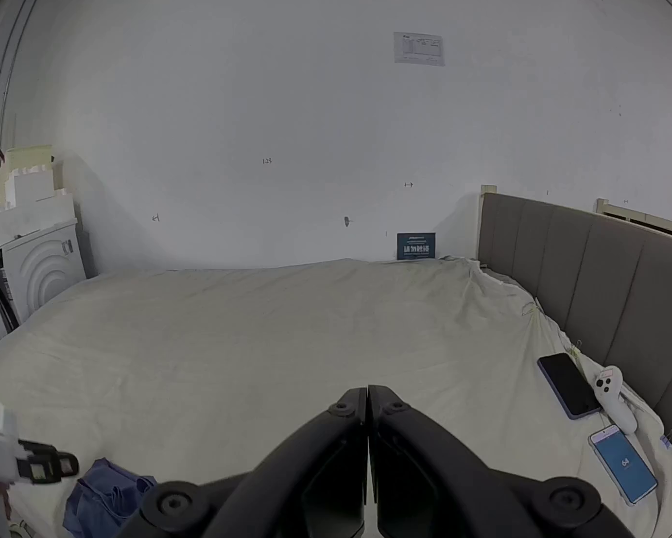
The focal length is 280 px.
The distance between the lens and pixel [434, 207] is 114 cm.
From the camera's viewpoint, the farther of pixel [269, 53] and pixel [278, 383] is pixel [269, 53].
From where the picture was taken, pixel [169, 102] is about 104 cm away.
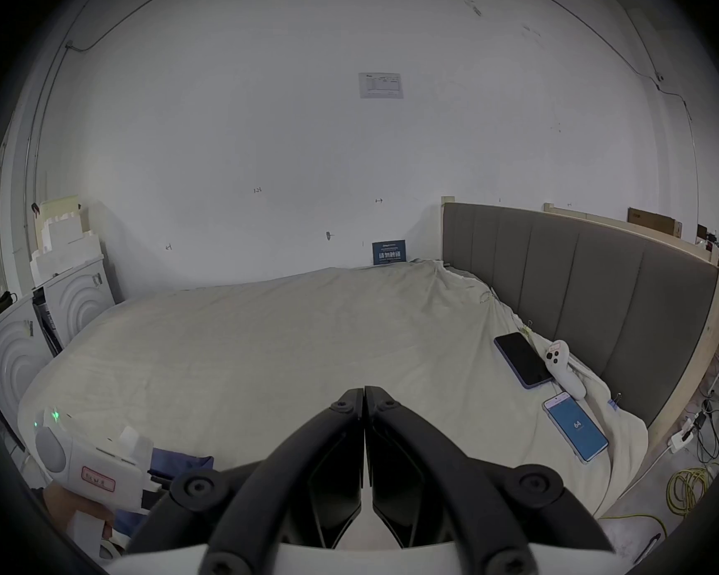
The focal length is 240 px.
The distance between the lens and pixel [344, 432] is 7 cm.
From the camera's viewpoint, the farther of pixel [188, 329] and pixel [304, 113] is pixel [304, 113].
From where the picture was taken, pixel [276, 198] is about 109 cm away.
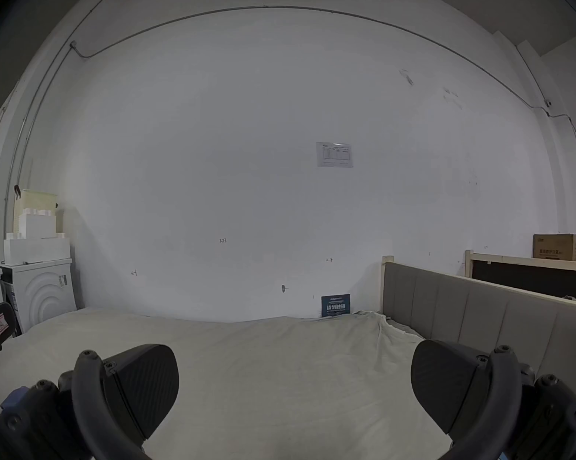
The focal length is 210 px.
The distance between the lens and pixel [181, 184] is 116 cm.
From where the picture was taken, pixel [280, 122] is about 121 cm away.
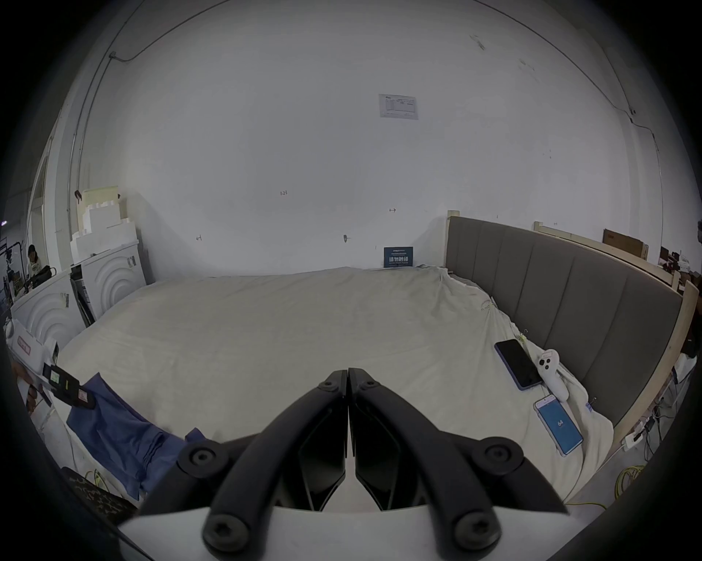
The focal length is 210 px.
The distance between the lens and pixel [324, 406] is 7 cm.
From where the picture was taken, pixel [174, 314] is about 67 cm away.
